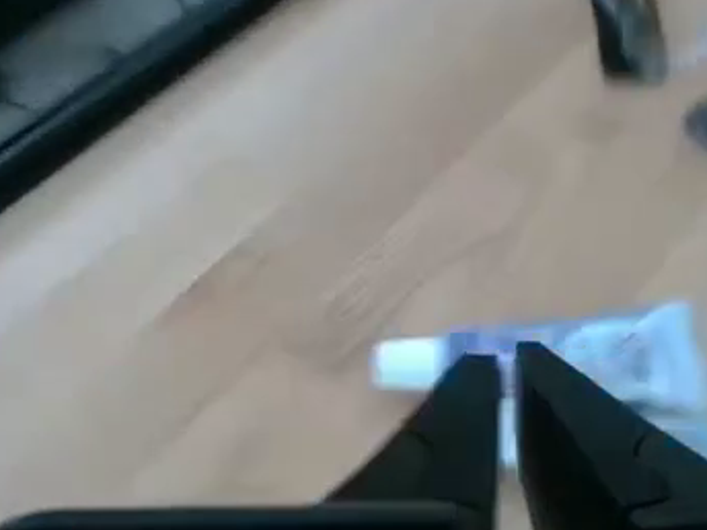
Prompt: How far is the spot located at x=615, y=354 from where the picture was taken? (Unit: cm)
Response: 20.3

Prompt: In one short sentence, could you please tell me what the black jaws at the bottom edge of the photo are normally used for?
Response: They are normally used for gripping and picking up objects.

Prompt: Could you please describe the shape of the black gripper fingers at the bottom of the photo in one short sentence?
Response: They are angular and wedge-like, narrowing towards their tips.

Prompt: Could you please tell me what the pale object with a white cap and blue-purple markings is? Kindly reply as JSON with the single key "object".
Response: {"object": "squeeze tube"}

